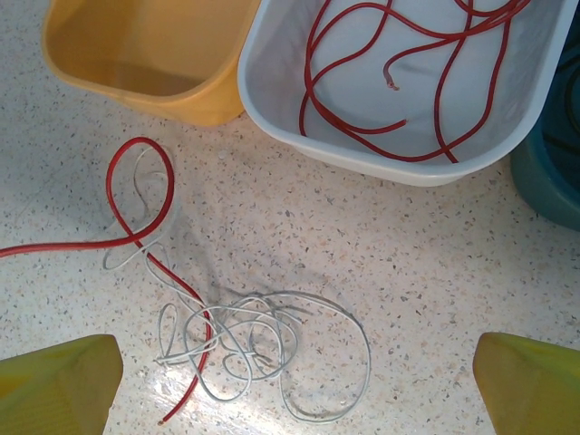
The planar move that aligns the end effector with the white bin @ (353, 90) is 4.3 centimetres right and 4.4 centimetres up.
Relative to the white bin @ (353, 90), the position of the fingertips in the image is lower.
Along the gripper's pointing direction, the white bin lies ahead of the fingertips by 20.3 centimetres.
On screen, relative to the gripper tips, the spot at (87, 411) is lower.
